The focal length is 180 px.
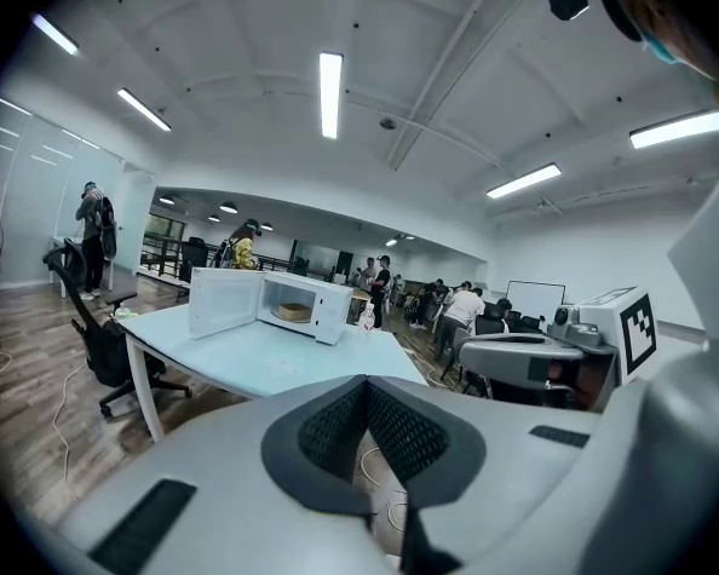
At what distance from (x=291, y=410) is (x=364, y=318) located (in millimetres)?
789

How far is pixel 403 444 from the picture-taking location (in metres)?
0.07

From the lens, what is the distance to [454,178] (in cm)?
310.4

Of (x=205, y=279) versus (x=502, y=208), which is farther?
(x=502, y=208)

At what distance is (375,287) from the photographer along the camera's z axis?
12.633 ft

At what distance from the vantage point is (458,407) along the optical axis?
6.1cm

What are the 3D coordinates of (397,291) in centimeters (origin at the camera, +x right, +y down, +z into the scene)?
(111.9, 10.8, 529.4)

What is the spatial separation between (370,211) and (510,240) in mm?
3178

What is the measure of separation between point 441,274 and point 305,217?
4.17 m

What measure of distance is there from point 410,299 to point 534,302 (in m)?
3.05

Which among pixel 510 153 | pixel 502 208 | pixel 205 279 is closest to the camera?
pixel 205 279

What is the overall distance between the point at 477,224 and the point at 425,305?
96.97 inches

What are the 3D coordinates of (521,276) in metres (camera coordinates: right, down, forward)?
(3.218, -0.216, 2.911)

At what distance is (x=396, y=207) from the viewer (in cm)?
339.6

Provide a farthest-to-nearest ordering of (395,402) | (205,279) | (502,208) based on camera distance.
(502,208) → (205,279) → (395,402)

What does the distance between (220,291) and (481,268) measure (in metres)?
4.87

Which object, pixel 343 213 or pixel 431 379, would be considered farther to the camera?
pixel 343 213

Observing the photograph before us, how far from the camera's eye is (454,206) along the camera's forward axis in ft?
11.63

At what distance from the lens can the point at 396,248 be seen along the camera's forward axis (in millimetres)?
5359

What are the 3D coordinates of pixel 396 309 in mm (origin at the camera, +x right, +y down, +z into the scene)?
(1091, 650, 5324)

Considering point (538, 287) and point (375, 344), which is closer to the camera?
point (375, 344)

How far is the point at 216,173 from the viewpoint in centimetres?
280.5

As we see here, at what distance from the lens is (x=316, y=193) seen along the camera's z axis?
3174 millimetres
